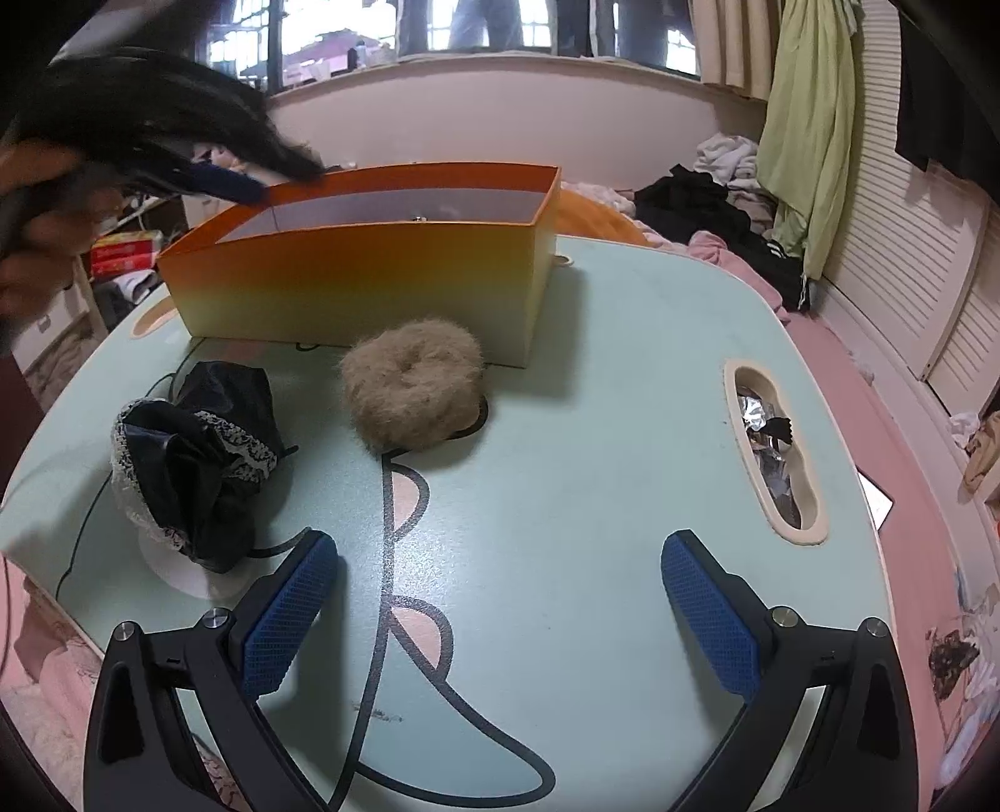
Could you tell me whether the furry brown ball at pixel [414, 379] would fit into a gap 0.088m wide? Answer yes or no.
yes
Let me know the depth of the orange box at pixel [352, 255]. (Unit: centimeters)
around 14.4cm
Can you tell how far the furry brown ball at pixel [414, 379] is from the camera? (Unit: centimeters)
around 13.3cm
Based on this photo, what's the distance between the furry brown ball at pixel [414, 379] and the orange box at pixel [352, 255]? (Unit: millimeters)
around 66mm
